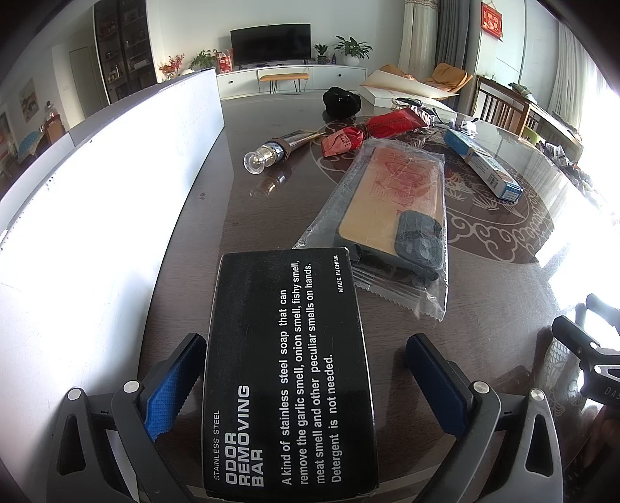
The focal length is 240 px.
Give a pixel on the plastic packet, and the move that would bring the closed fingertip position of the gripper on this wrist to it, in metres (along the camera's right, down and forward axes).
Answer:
(391, 217), offset (0.060, -0.070, 0.022)

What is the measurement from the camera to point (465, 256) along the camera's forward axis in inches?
5.83

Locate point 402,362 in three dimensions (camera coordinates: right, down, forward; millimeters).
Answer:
(50, 48, 108)

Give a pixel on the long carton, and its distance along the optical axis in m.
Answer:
[483,165], 0.209 m

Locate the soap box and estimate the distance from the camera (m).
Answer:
(287, 372), 0.074 m

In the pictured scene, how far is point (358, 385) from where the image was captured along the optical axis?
2.79 inches

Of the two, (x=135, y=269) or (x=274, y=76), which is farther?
(x=274, y=76)

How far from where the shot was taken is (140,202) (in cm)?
11.6

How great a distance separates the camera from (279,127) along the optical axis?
28.7 cm

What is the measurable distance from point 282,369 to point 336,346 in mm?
20

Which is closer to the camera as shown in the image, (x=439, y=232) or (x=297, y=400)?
(x=297, y=400)

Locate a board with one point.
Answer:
(97, 217)

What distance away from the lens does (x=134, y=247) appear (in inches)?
4.42

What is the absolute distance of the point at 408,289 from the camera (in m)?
0.133

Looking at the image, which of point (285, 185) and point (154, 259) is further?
point (285, 185)

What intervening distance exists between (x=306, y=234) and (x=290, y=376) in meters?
0.094

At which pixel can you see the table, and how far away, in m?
(240, 217), 0.173 m

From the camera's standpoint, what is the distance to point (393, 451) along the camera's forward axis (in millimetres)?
81

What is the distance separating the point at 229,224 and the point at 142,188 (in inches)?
2.77

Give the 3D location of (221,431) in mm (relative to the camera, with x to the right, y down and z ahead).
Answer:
(-26, 52, 60)

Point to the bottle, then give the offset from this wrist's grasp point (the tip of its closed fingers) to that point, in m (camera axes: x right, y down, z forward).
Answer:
[279, 149], offset (-0.022, -0.144, 0.069)

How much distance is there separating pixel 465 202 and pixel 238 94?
9.133 feet

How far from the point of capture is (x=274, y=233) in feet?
0.529
